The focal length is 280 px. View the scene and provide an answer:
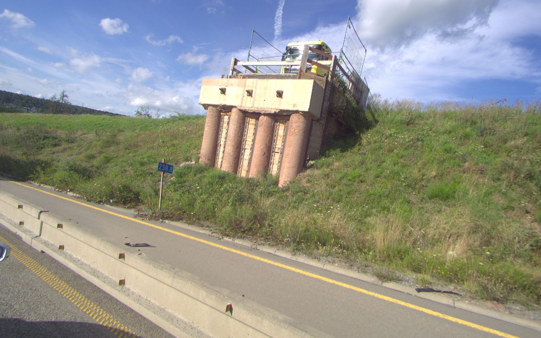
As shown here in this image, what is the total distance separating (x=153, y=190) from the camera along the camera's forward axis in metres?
8.73

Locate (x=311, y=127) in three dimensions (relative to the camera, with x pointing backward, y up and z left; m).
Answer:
(-11.84, 2.00, -1.70)

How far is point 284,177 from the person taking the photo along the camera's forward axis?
11455mm

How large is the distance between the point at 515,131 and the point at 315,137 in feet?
25.6

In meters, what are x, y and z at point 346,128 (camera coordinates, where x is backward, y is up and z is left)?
(-13.93, 2.31, -3.74)

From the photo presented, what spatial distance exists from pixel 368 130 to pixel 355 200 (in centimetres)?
542

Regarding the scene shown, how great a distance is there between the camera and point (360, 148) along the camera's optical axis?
12.4m

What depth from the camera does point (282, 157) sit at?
11933 mm

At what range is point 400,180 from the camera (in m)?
9.81

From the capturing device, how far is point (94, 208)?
763 cm

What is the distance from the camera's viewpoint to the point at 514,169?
866 centimetres

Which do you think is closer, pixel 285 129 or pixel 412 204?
pixel 412 204

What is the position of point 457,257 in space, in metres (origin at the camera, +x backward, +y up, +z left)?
(-5.79, -1.63, -3.86)

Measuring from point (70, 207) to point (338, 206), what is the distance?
782 centimetres

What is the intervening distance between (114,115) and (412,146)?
34.1m

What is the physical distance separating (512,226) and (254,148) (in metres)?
9.20

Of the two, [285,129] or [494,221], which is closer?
[494,221]

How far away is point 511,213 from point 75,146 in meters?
25.0

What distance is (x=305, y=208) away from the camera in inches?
314

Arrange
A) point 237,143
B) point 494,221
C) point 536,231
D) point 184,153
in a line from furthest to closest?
point 184,153 → point 237,143 → point 494,221 → point 536,231

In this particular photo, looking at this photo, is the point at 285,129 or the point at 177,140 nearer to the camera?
the point at 285,129

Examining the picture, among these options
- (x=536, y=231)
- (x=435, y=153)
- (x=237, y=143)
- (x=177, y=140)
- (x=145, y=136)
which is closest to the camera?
(x=536, y=231)

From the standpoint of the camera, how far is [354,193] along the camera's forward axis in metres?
9.79
